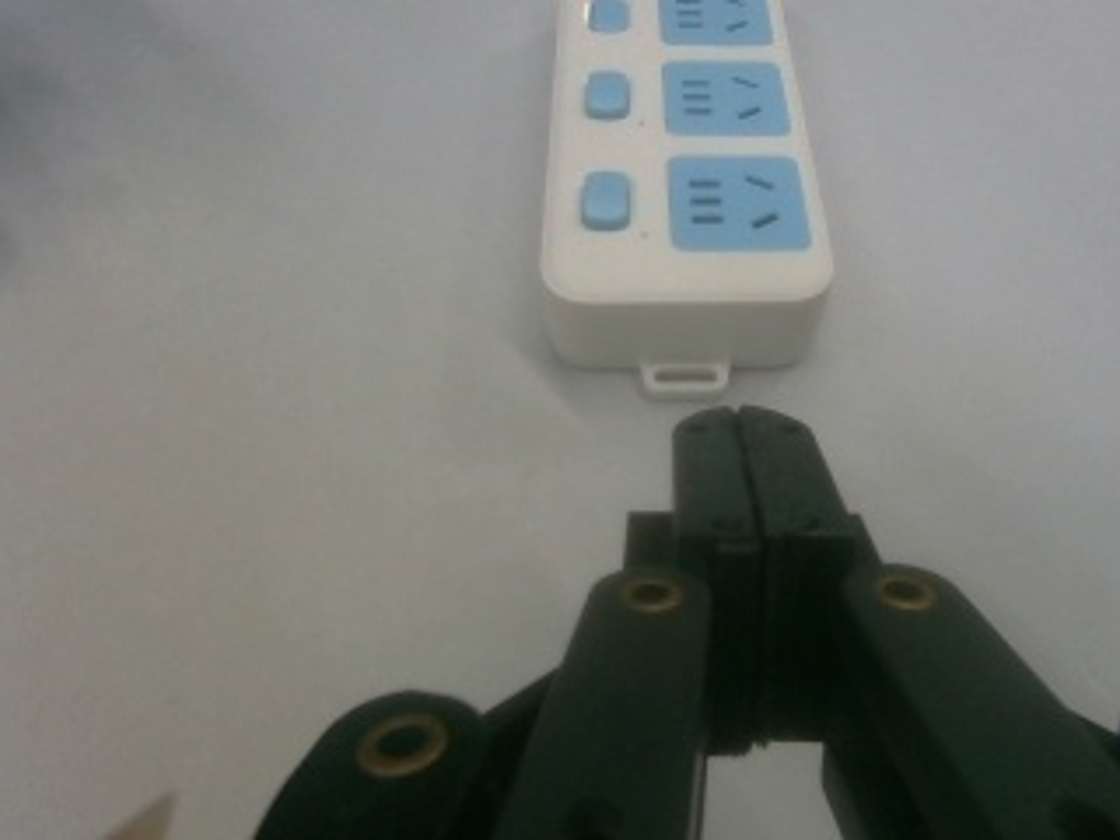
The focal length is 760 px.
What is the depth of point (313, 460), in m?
0.186
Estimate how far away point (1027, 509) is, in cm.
18.6
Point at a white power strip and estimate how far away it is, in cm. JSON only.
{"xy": [687, 260], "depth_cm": 18.5}
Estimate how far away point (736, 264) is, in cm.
18.5
